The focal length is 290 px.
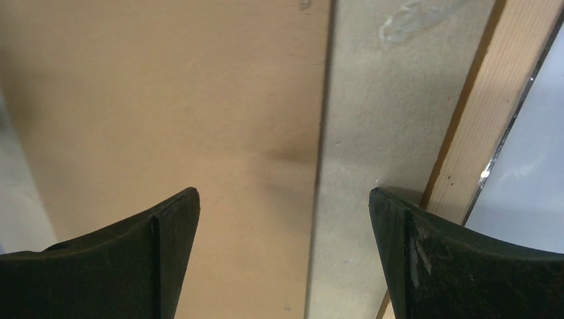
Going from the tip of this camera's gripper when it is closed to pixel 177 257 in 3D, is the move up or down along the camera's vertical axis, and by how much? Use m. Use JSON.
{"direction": "down", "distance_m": 0.023}

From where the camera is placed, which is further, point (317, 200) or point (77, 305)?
point (317, 200)

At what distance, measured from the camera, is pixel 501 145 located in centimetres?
12.3

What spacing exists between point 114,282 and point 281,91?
113 millimetres

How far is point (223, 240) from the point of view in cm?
21.8

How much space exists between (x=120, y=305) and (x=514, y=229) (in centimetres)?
16.2

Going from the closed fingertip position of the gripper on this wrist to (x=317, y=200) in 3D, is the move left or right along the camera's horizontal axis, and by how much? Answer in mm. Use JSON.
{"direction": "right", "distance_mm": 19}

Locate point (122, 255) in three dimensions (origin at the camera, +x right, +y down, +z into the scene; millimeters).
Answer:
(-46, 25, 80)

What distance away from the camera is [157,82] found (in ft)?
0.61

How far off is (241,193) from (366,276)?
0.312 feet

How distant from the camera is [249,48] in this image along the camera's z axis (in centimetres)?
15.2

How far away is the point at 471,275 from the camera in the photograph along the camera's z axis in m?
0.07

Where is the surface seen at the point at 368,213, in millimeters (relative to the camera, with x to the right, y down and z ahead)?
(45, 27, 161)

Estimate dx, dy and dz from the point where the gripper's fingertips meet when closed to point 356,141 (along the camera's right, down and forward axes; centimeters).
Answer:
(3.7, -2.7, -0.2)

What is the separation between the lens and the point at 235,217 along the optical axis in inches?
8.00

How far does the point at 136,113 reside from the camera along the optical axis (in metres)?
0.20

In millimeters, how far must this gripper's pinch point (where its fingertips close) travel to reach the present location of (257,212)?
51

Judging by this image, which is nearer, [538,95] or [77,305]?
[77,305]

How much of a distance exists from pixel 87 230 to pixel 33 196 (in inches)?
3.36

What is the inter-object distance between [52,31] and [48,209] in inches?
8.14

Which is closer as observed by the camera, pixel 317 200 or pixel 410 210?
pixel 410 210

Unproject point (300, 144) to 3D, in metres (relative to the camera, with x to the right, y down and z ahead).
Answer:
(0.007, -0.011, 0.161)

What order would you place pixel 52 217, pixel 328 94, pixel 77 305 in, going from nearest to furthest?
pixel 77 305 < pixel 328 94 < pixel 52 217

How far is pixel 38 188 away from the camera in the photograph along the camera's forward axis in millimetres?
309

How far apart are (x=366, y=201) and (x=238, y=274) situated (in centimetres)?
12.5

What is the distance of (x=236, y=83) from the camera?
16.3 cm

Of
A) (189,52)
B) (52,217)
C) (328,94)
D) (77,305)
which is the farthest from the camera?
(52,217)
